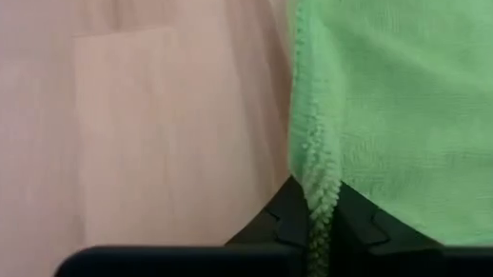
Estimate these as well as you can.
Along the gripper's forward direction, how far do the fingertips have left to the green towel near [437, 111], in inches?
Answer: 1.4 in in the pointing direction.
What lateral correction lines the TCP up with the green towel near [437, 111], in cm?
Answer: Best guess: 6.0 cm to the right.
